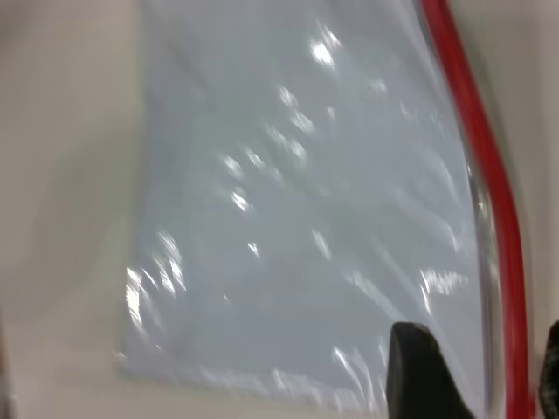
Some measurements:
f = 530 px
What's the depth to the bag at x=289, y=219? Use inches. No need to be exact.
roughly 11 inches
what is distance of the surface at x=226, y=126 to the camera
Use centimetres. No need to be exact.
roughly 31 centimetres
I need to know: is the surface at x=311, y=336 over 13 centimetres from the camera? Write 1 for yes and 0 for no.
1
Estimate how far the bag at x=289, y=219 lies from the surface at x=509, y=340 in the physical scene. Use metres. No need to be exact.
roughly 0.12 metres
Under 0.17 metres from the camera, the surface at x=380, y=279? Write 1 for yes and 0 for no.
0
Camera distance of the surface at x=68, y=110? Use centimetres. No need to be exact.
roughly 39 centimetres
